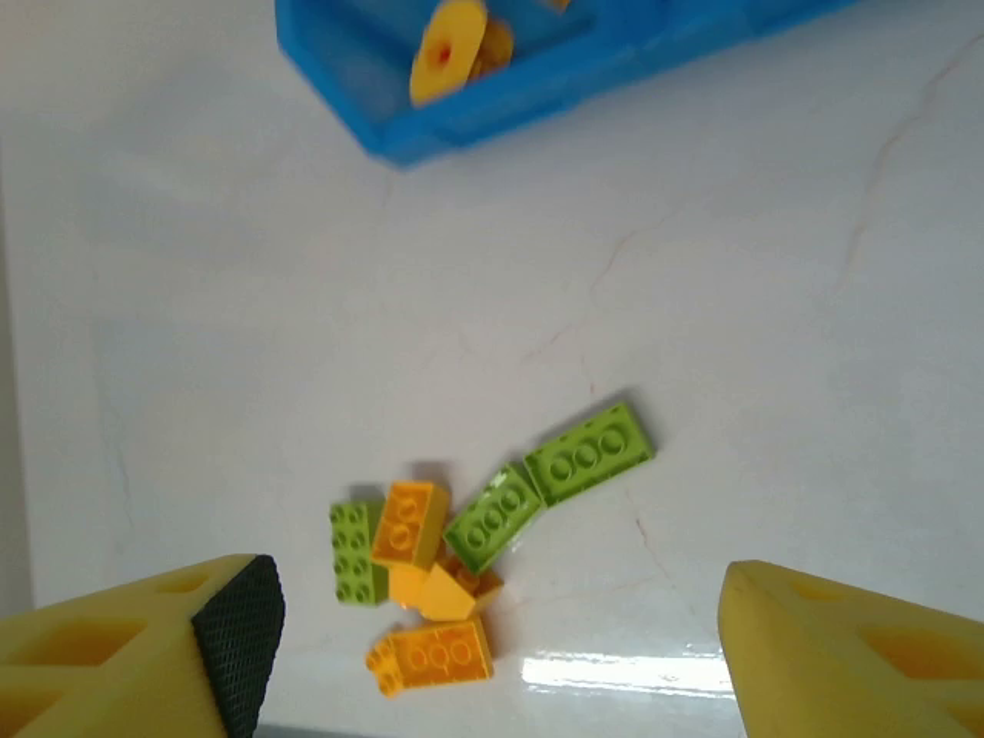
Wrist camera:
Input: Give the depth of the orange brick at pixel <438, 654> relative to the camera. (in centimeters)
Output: The camera is 34.4 centimeters from the orange brick at pixel <438, 654>.
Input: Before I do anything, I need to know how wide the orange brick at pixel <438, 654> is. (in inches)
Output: Best guess: 1.4 inches.
